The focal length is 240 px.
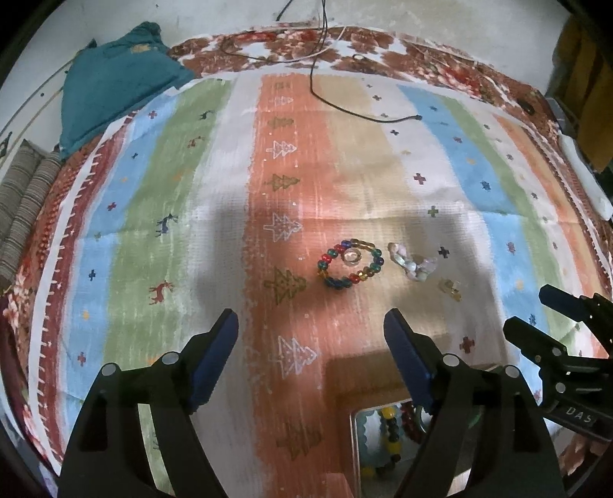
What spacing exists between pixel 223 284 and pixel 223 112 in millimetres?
312

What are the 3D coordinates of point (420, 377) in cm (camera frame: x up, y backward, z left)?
(-4.5, -7.0, -4.0)

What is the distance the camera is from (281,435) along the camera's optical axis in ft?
0.511

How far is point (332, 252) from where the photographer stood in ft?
0.795

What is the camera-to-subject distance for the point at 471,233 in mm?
258

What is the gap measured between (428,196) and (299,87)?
1.073 feet

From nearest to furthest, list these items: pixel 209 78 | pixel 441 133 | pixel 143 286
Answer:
pixel 143 286 < pixel 441 133 < pixel 209 78

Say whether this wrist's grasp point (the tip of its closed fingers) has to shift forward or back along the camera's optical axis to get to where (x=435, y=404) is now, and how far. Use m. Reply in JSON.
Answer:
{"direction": "back", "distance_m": 0.074}

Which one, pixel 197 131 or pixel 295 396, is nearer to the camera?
pixel 295 396

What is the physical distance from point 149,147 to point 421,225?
1.453ft

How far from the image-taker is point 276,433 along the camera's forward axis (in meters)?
0.156

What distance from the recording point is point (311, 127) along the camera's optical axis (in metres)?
0.327

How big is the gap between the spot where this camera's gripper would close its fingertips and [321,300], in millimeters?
88

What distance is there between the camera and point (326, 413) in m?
0.171

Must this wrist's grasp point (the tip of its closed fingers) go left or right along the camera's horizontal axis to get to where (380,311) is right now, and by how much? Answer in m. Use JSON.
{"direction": "right", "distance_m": 0.068}

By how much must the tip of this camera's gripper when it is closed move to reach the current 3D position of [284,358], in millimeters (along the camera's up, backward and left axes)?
(-57, -58, 23)

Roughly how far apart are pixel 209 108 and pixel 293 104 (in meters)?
0.158

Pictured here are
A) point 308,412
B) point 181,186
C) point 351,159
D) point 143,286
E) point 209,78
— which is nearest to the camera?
point 308,412

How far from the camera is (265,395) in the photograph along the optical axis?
0.564 feet

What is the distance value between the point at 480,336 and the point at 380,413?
143mm

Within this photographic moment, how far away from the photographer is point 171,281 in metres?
0.216

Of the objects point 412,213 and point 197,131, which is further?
point 197,131

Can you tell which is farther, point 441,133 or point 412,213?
point 441,133

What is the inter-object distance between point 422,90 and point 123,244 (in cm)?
68.2

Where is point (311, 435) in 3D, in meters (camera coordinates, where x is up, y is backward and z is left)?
(-0.158, -0.160, -0.001)

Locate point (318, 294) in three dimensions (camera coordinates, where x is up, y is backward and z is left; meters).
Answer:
(-0.039, -0.221, -0.007)

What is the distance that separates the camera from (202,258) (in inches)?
8.95
